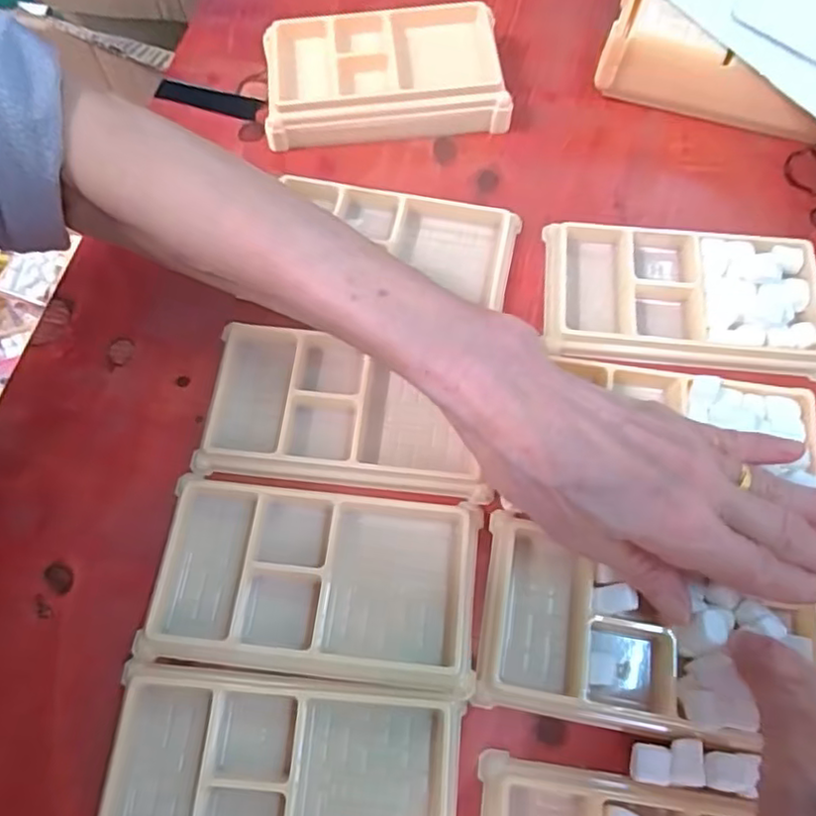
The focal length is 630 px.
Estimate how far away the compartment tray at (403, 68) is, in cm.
37.2
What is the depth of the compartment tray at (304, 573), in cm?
26.6
